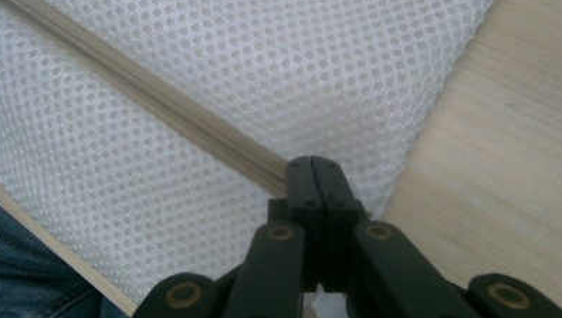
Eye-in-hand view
From the viewpoint of this photo, the point at (227, 226) is 109 mm away.
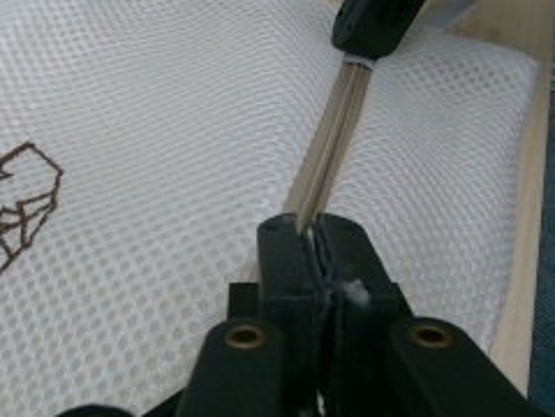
From the viewpoint of this photo, the point at (179, 93) is 195 mm away.
